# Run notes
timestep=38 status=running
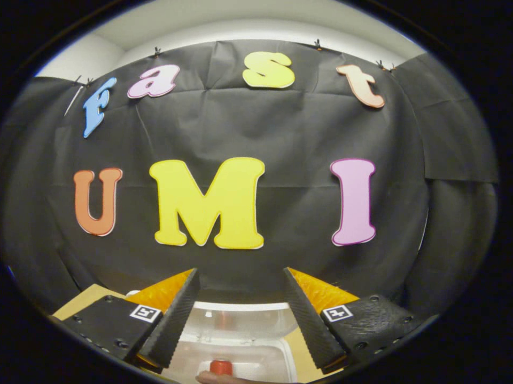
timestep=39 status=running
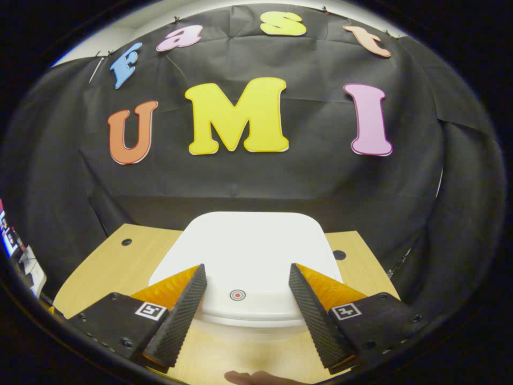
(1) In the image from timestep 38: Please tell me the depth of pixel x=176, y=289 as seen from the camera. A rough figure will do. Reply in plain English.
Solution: Roughly 96 millimeters from the viewpoint.
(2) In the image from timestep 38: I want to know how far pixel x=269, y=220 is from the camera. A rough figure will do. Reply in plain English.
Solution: I'd estimate 482 millimeters.
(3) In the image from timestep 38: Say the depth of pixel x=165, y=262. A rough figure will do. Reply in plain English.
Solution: 466 millimeters or so.
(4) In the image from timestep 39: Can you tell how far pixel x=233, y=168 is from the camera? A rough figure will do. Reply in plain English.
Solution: The depth is 584 millimeters.
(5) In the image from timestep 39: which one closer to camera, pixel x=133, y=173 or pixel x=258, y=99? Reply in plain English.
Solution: I'd say pixel x=258, y=99.
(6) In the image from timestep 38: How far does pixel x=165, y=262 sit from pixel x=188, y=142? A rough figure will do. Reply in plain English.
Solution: My estimate is 453 millimeters.
